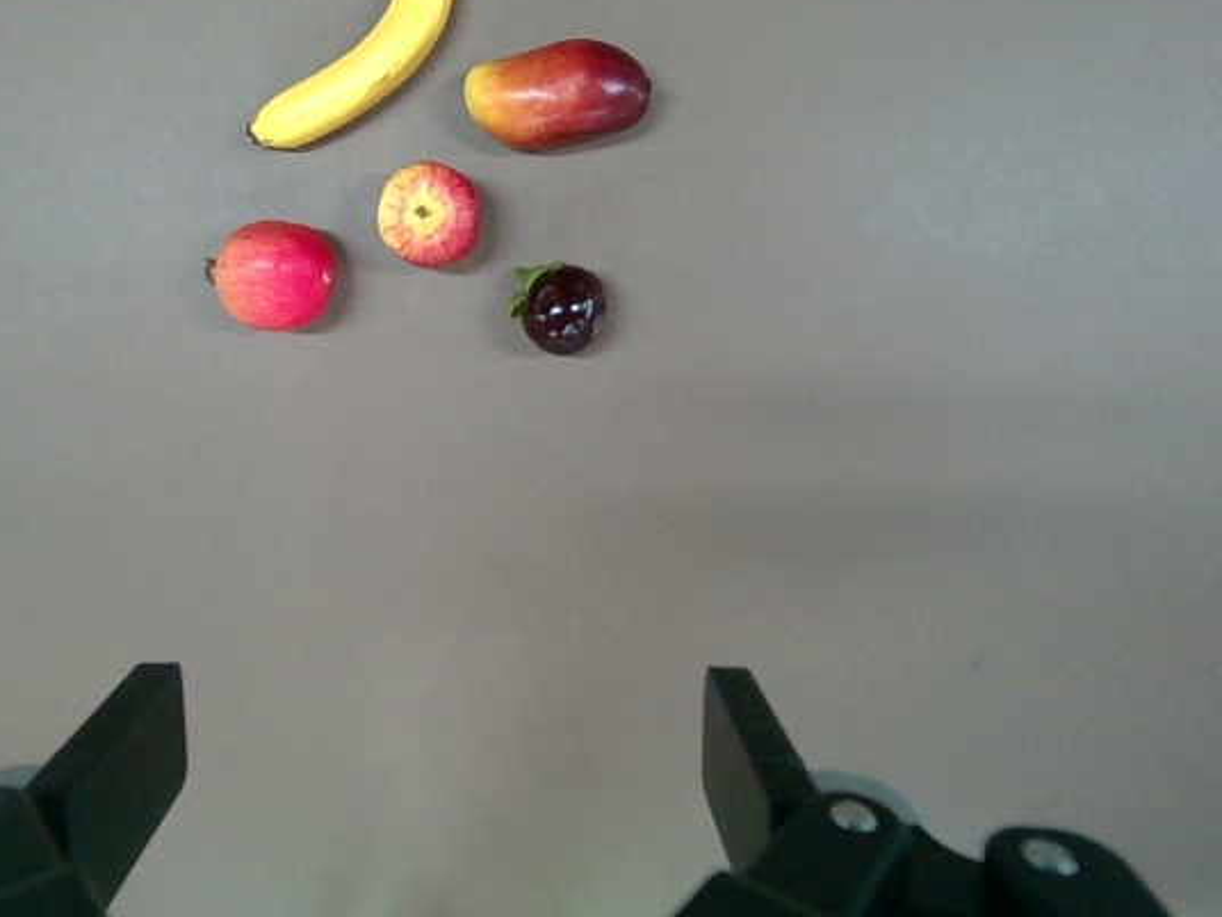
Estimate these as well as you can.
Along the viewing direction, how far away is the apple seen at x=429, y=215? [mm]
about 570 mm
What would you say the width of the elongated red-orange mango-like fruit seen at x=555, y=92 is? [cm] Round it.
about 6 cm
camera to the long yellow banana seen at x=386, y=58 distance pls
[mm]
about 585 mm
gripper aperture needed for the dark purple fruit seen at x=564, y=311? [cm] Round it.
about 5 cm
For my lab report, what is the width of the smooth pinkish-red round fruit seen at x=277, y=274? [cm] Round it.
about 9 cm
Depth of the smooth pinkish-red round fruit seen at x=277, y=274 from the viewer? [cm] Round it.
about 58 cm
